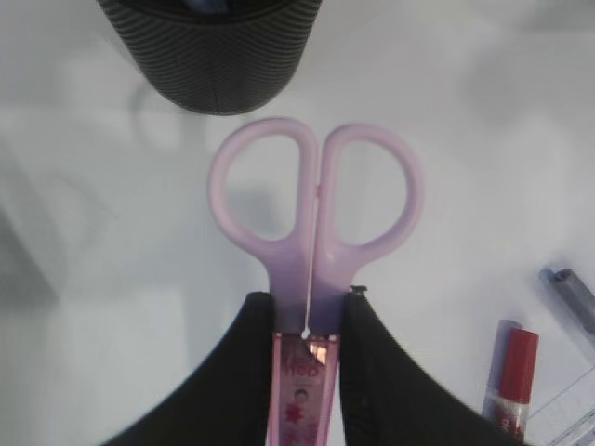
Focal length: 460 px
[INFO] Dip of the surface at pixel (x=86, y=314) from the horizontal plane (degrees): 0
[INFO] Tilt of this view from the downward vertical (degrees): 8
